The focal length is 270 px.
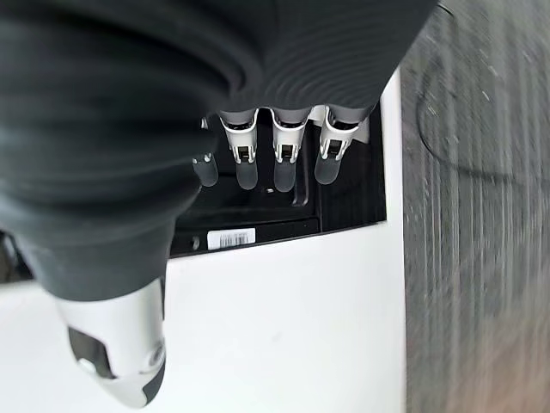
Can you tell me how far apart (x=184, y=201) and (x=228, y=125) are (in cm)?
7.3

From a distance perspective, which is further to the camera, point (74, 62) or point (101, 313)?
point (101, 313)

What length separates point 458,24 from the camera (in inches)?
20.85

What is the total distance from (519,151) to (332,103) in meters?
0.604

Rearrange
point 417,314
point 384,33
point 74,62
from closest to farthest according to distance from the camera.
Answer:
point 74,62 < point 384,33 < point 417,314

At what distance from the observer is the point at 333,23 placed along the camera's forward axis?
56 millimetres

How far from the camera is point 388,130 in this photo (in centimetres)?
50.3

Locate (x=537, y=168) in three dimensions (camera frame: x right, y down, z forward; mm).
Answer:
(485, -92, 467)

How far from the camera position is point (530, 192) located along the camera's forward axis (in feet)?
1.561

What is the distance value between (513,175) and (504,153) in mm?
43

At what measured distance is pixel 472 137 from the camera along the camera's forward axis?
0.529m

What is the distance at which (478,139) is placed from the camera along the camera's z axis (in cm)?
52.3

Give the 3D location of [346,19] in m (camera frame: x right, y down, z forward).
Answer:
(0.018, -0.042, 0.056)

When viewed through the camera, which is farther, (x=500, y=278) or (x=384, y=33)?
(x=500, y=278)

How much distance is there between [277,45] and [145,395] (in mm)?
100

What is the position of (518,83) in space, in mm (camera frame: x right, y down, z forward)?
(464, -248, 477)

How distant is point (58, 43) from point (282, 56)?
4.4cm

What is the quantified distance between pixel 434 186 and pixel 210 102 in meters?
0.640

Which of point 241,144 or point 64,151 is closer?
point 64,151

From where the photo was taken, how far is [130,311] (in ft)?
0.215

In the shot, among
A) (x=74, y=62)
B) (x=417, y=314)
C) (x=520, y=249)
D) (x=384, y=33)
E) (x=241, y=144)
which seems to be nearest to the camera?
(x=74, y=62)

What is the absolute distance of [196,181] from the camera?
6.8 centimetres

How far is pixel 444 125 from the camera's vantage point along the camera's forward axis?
0.557 meters
